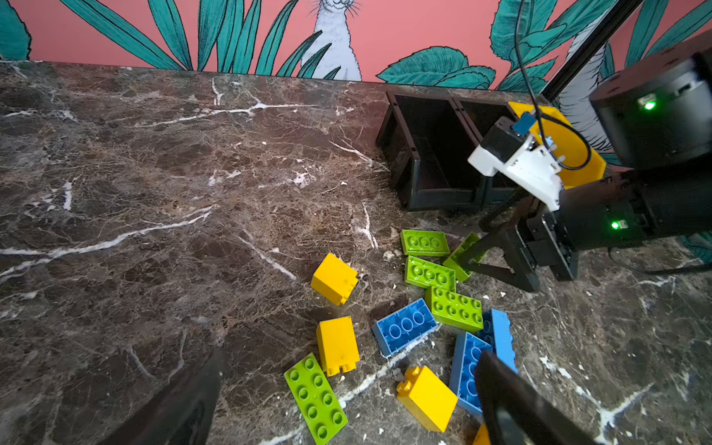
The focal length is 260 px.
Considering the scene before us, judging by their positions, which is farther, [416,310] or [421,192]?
[421,192]

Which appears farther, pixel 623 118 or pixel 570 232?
pixel 570 232

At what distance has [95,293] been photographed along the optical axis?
243 mm

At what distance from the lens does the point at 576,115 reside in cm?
74.7

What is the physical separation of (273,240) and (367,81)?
1.470ft

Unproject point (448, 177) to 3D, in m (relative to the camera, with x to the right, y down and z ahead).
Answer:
(0.154, -0.071, 0.448)

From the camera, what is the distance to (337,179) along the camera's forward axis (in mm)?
395

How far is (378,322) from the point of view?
0.276 m

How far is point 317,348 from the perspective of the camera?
0.885 ft

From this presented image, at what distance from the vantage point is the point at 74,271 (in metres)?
0.247

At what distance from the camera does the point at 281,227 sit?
329mm

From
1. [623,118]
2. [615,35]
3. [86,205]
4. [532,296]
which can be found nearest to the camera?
[623,118]

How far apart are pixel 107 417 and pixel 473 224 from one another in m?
0.464

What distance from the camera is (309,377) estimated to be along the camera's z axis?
24.6cm

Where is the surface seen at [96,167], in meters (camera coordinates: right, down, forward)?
(-0.322, -0.063, 0.306)

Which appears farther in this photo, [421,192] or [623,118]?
[421,192]

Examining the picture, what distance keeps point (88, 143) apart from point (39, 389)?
0.881ft

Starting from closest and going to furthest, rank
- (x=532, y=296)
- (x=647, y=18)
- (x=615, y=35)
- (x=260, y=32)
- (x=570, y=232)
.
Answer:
(x=570, y=232) < (x=532, y=296) < (x=260, y=32) < (x=647, y=18) < (x=615, y=35)

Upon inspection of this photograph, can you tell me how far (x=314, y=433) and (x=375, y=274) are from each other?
0.531 feet

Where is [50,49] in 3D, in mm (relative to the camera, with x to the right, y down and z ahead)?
(-482, -255, 382)

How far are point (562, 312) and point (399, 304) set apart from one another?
236mm

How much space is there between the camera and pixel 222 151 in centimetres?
36.7

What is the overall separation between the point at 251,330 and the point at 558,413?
255mm
